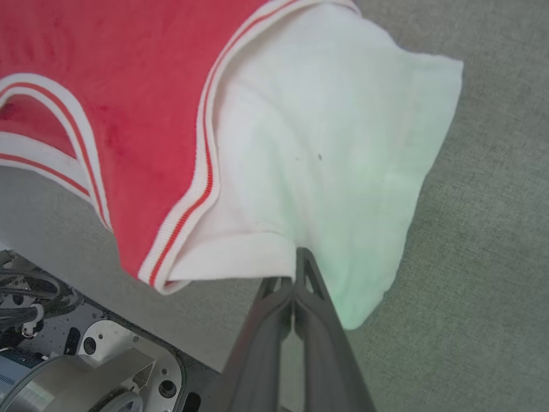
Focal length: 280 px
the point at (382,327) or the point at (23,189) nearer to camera The point at (382,327).
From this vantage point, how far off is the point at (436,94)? About 12.1 centimetres.
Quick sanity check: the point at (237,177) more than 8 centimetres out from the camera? Yes.
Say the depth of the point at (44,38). About 18.1 centimetres.
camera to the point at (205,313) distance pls About 17.2 centimetres.
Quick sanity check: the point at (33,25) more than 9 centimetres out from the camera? Yes.
